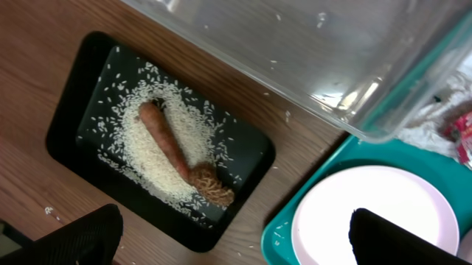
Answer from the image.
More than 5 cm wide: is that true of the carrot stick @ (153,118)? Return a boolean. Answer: false
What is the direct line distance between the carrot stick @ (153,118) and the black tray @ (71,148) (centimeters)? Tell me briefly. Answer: A string stretched from the carrot stick @ (153,118) to the black tray @ (71,148) would measure 14.8 cm.
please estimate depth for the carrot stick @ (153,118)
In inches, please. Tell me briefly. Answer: The carrot stick @ (153,118) lies at roughly 12.0 in from the camera.
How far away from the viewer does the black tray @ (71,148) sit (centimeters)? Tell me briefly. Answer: Along the camera's viewing axis, the black tray @ (71,148) is 34.7 cm out.
